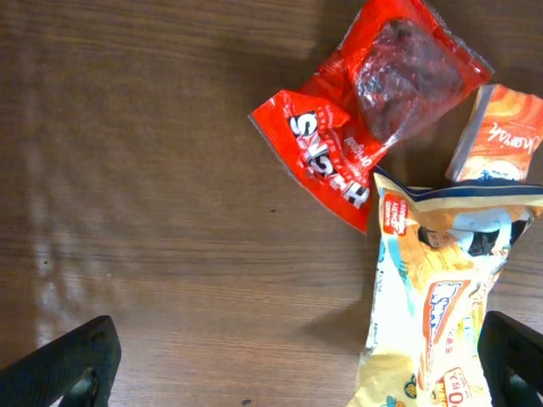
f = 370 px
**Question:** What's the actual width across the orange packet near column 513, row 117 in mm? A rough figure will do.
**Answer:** 50 millimetres.

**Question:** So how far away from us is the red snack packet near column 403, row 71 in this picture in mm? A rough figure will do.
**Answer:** 242 millimetres.

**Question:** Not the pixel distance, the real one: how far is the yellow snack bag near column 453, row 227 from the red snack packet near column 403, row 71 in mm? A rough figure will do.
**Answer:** 109 millimetres.

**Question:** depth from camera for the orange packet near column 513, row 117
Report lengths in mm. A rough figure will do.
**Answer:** 256 millimetres.

